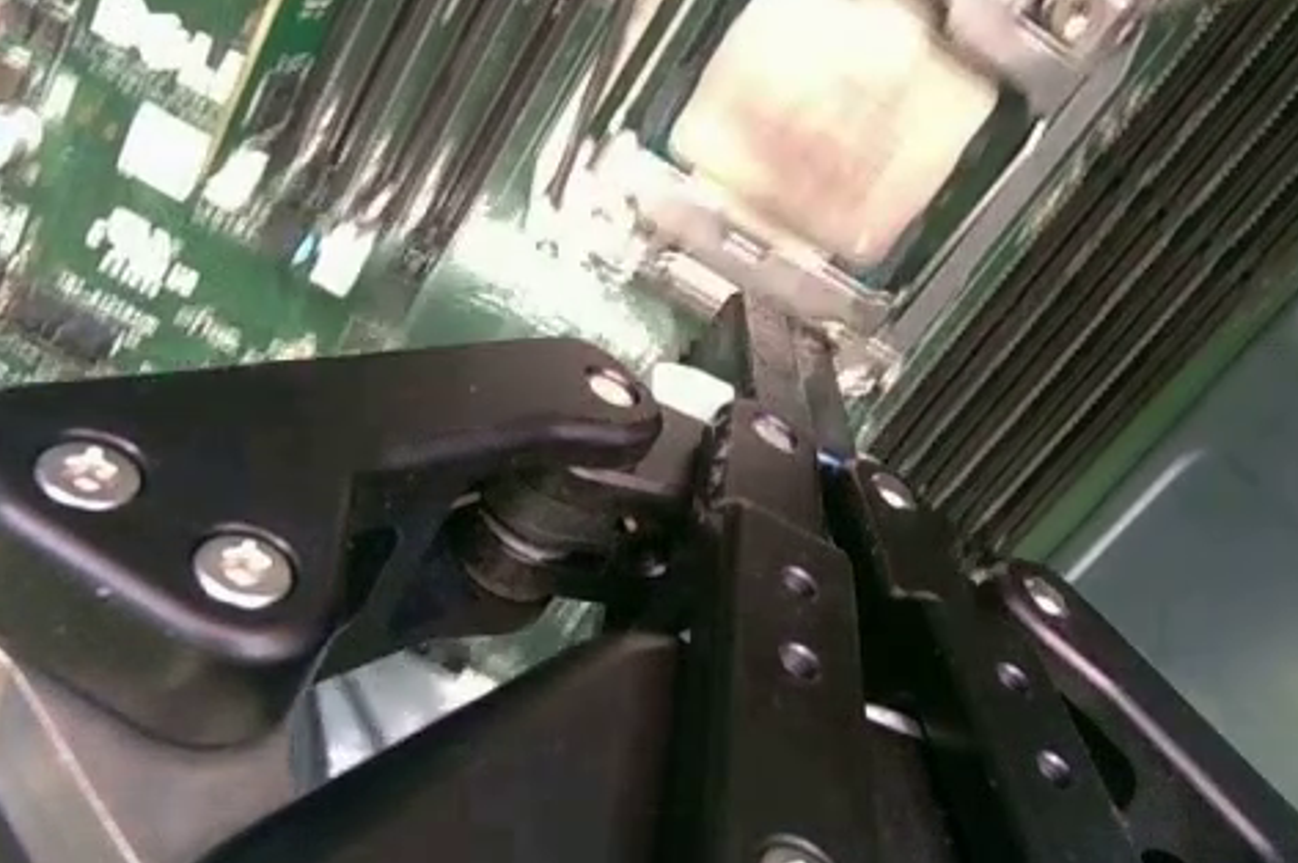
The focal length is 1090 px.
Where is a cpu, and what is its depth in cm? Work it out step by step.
Pixel: (842, 103)
Endpoints: (728, 35), (946, 178)
Size in the image = sqrt((946 - 728)**2 + (178 - 35)**2) = 261 px
Physical size ~ 4.4 cm
Distance = focal length * physical size / size in the image = 1090 * 4.4 / 261 = 18.4 cm
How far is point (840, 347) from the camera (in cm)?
20.4
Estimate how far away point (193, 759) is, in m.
0.07
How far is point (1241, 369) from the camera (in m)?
0.21
